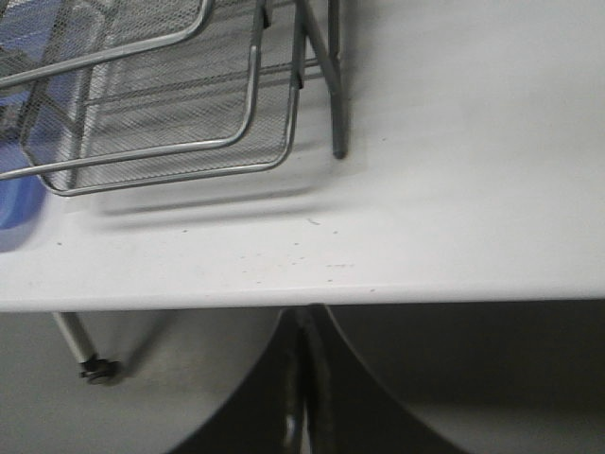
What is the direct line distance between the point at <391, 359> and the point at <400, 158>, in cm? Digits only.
75.2
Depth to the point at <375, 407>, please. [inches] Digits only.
2.8
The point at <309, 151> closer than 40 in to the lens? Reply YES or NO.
YES
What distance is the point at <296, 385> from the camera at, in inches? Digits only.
3.1
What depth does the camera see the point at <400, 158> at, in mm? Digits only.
358
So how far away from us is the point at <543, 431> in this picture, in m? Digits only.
0.870
